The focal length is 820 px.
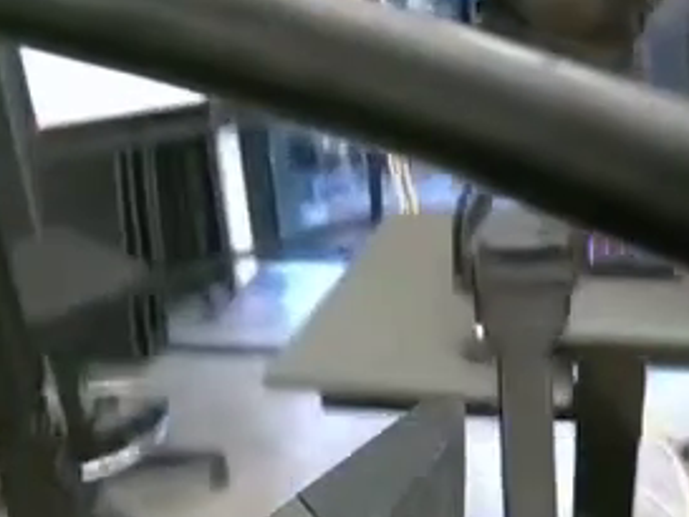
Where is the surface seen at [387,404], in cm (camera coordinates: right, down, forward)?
(5.2, 16.7, 93.5)

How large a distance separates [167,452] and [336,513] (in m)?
2.418

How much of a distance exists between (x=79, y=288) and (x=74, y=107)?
0.843m

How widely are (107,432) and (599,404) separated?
72.40 inches

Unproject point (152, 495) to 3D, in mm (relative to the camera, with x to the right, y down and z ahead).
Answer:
(-499, 643, 2337)

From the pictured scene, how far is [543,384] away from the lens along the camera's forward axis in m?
0.568

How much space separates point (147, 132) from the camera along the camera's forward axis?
9.572 feet

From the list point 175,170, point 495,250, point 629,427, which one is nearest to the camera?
point 495,250

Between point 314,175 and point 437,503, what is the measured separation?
11.747 feet

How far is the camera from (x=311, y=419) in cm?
263.4

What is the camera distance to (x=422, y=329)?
1050 millimetres

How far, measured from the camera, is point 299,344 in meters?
1.049

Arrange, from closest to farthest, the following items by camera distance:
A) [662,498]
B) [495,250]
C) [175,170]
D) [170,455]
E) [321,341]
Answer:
[495,250] → [321,341] → [662,498] → [170,455] → [175,170]

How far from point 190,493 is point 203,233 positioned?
1.181 m

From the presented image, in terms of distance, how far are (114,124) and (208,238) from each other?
60.5 cm

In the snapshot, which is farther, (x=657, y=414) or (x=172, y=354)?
(x=172, y=354)

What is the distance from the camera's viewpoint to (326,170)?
3.626 meters

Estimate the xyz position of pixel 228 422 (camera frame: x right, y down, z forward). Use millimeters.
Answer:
(-344, 515, 2667)

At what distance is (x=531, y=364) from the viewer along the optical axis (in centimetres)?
56.9

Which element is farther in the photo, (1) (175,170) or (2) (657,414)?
(1) (175,170)

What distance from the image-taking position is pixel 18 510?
0.646m

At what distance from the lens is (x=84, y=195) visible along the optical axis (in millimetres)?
2847

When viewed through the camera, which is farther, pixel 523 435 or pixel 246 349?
pixel 246 349
